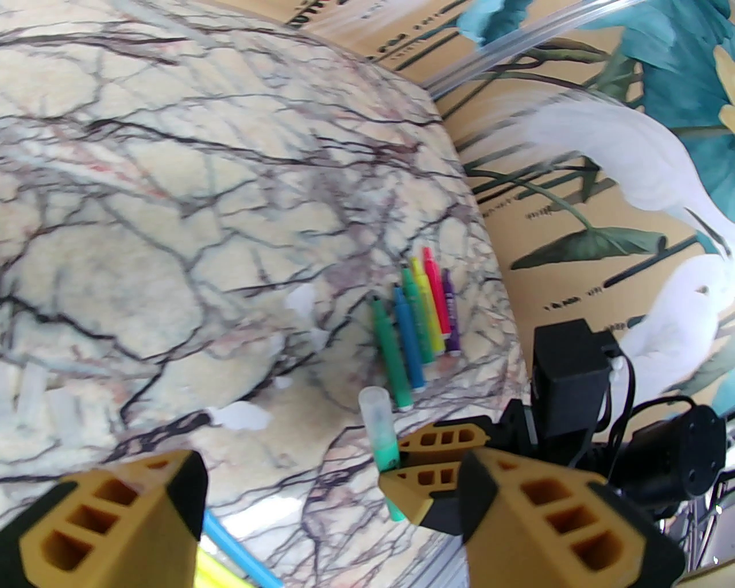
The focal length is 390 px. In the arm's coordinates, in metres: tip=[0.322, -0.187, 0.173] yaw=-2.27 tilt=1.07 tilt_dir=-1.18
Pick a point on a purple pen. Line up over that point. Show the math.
Purple pen: at (452, 344)
Where the gripper would land: (145, 438)
Offset right in the image ≈ 0.358 m
Offset up in the image ≈ 0.120 m
Image right, in the arm's axes = (cos(yaw), sin(yaw)) = (cos(-2.27), sin(-2.27)) = (-0.644, -0.765)
Image up, in the arm's axes = (-sin(yaw), cos(yaw)) = (0.765, -0.644)
Move = offset right * image right + offset up * image up = 0.358 * (-0.644, -0.765) + 0.120 * (0.765, -0.644) = (-0.139, -0.351) m
Target = tip + move = (0.322, -0.187) + (-0.139, -0.351) = (0.183, -0.538) m
Length of the move = sqrt((-0.139)^2 + (-0.351)^2) = 0.378 m
Lined up before moving (within 0.02 m)? 0.378 >= 0.02, so no
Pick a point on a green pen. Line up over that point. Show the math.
Green pen: at (383, 329)
Where the gripper would land: (145, 438)
Offset right in the image ≈ 0.219 m
Offset up in the image ≈ 0.114 m
Image right, in the arm's axes = (cos(yaw), sin(yaw)) = (cos(-2.27), sin(-2.27)) = (-0.644, -0.765)
Image up, in the arm's axes = (-sin(yaw), cos(yaw)) = (0.765, -0.644)
Move = offset right * image right + offset up * image up = 0.219 * (-0.644, -0.765) + 0.114 * (0.765, -0.644) = (-0.054, -0.241) m
Target = tip + move = (0.322, -0.187) + (-0.054, -0.241) = (0.268, -0.428) m
Length of the move = sqrt((-0.054)^2 + (-0.241)^2) = 0.247 m
Lined up before moving (within 0.02 m)? 0.247 >= 0.02, so no
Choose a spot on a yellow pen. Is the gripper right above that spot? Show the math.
Yellow pen: at (422, 280)
Where the gripper would land: (145, 438)
Offset right in the image ≈ 0.294 m
Offset up in the image ≈ 0.187 m
Image right, in the arm's axes = (cos(yaw), sin(yaw)) = (cos(-2.27), sin(-2.27)) = (-0.644, -0.765)
Image up, in the arm's axes = (-sin(yaw), cos(yaw)) = (0.765, -0.644)
Move = offset right * image right + offset up * image up = 0.294 * (-0.644, -0.765) + 0.187 * (0.765, -0.644) = (-0.046, -0.345) m
Target = tip + move = (0.322, -0.187) + (-0.046, -0.345) = (0.276, -0.532) m
Length of the move = sqrt((-0.046)^2 + (-0.345)^2) = 0.348 m
Lined up (within 0.02 m)? 0.348 >= 0.02, so no
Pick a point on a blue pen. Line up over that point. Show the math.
Blue pen: at (409, 341)
Where the gripper would land: (145, 438)
Offset right in the image ≈ 0.262 m
Offset up in the image ≈ 0.108 m
Image right, in the arm's axes = (cos(yaw), sin(yaw)) = (cos(-2.27), sin(-2.27)) = (-0.644, -0.765)
Image up, in the arm's axes = (-sin(yaw), cos(yaw)) = (0.765, -0.644)
Move = offset right * image right + offset up * image up = 0.262 * (-0.644, -0.765) + 0.108 * (0.765, -0.644) = (-0.086, -0.270) m
Target = tip + move = (0.322, -0.187) + (-0.086, -0.270) = (0.236, -0.457) m
Length of the move = sqrt((-0.086)^2 + (-0.270)^2) = 0.283 m
Lined up before moving (within 0.02 m)? 0.283 >= 0.02, so no
